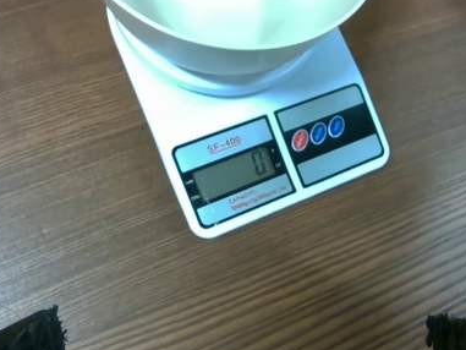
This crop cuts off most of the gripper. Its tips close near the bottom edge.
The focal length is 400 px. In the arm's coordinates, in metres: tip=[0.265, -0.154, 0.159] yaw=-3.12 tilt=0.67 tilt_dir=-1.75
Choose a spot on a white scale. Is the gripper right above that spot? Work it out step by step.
White scale: at (268, 137)
Spot straight below the gripper: (212, 295)
Gap right in the image ≈ 0.032 m
Gap up in the image ≈ 0.103 m
Image right, in the arm's axes = (cos(yaw), sin(yaw)) = (cos(-3.12), sin(-3.12)) = (-1.000, -0.022)
Image up, in the arm's axes = (-sin(yaw), cos(yaw)) = (0.022, -1.000)
Move = gap right × image right + gap up × image up = 0.032 × (-1.000, -0.022) + 0.103 × (0.022, -1.000) = (-0.030, -0.104) m
Target = tip + move = (0.265, -0.154) + (-0.030, -0.104) = (0.235, -0.258) m
Length of the move = √((-0.030)² + (-0.104)²) = 0.108 m
Lined up (within 0.02 m)? 0.108 ≥ 0.02, so no
